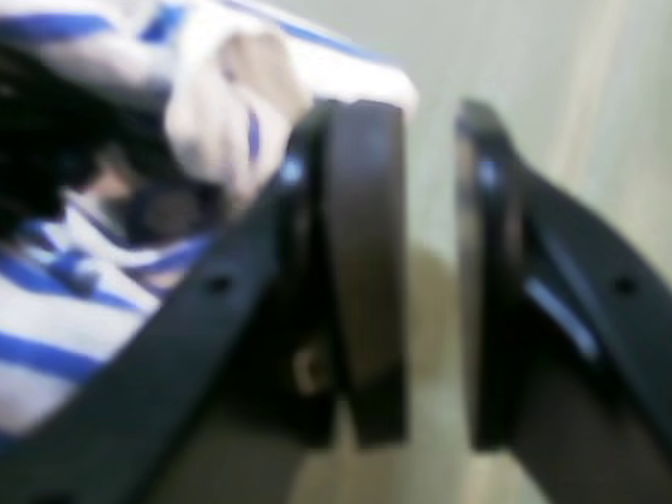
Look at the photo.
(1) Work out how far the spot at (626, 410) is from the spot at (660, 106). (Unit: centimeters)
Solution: 22.9 cm
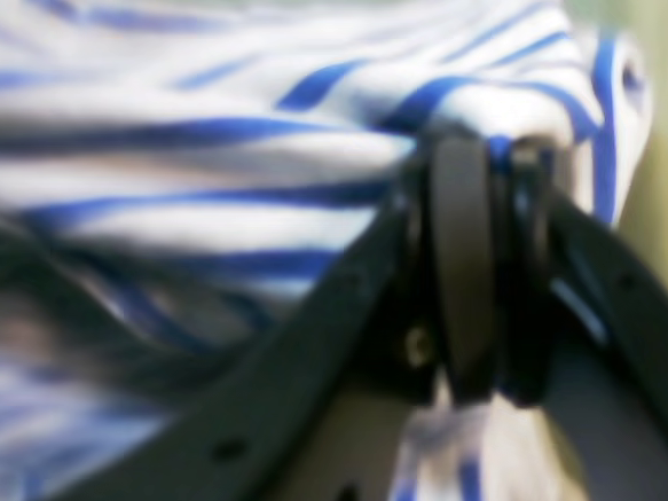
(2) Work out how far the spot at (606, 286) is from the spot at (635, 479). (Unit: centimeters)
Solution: 2.4 cm
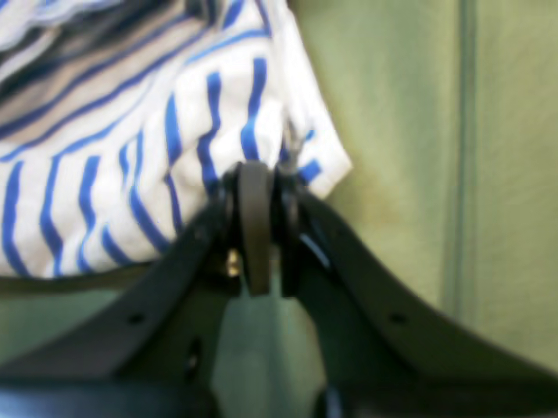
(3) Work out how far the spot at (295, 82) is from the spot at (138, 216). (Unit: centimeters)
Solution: 8.3 cm
